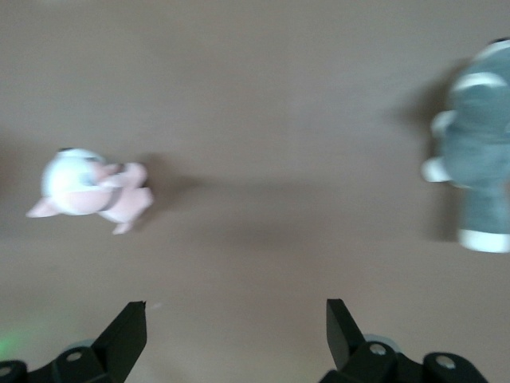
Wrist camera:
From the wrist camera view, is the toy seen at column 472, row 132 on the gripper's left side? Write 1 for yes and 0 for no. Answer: 0
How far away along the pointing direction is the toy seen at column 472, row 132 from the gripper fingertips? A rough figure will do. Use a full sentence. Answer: The forward offset of the toy seen at column 472, row 132 from the gripper's fingertips along the tool axis is 24 centimeters.
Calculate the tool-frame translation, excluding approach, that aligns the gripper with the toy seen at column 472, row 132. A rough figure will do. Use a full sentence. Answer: In the end effector's frame, pointing the fingers straight at the toy seen at column 472, row 132 calls for a shift of 29 centimeters right and 11 centimeters up.
